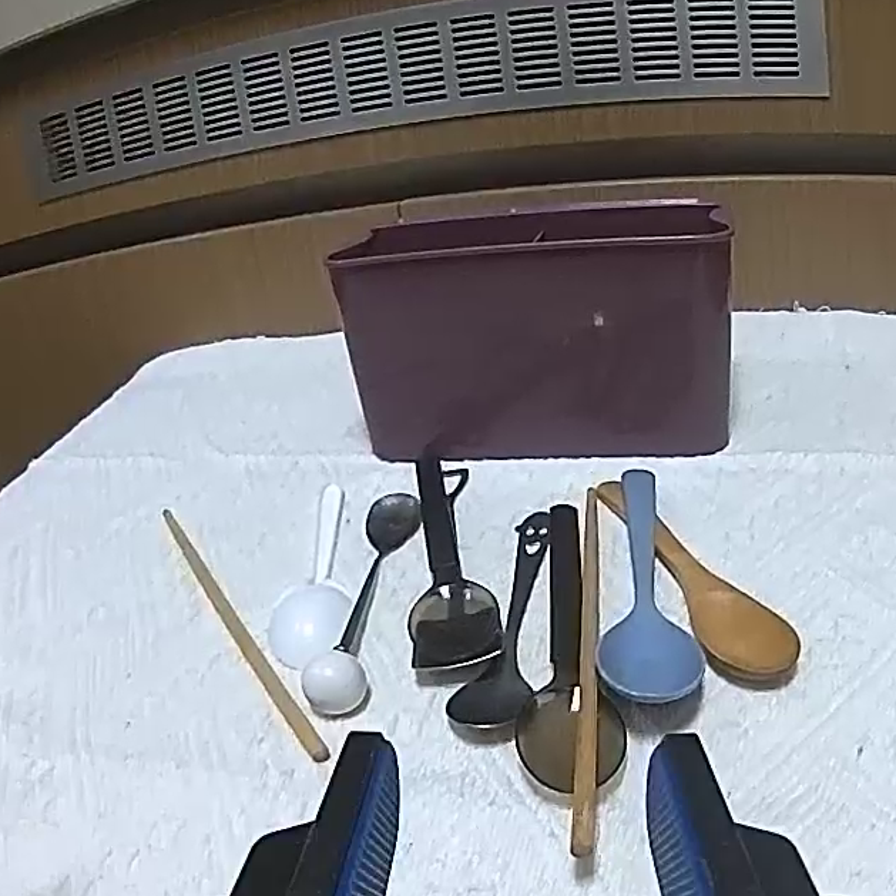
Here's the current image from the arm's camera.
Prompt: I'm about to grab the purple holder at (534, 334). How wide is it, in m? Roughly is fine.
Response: 0.18 m

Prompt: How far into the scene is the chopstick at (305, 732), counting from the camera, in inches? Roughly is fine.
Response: 11 in

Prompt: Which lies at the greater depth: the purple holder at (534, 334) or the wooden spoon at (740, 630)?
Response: The purple holder

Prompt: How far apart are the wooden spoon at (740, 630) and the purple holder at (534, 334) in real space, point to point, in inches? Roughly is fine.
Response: 7 in

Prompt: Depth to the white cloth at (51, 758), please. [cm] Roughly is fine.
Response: 28 cm

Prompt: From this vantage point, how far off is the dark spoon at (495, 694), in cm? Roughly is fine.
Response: 28 cm

